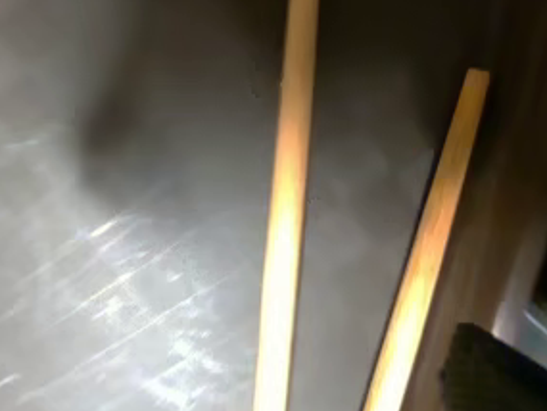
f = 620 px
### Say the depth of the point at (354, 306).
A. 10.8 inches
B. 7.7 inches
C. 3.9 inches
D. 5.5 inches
D

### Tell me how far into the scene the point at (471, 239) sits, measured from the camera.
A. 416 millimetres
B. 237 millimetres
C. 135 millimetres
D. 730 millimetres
C

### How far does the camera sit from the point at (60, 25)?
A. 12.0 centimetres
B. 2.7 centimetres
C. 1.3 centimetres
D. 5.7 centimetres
A

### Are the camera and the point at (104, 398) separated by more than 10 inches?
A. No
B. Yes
A

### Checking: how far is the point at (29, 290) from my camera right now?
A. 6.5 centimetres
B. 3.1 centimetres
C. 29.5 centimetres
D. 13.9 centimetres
D

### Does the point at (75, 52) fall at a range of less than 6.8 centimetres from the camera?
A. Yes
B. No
B

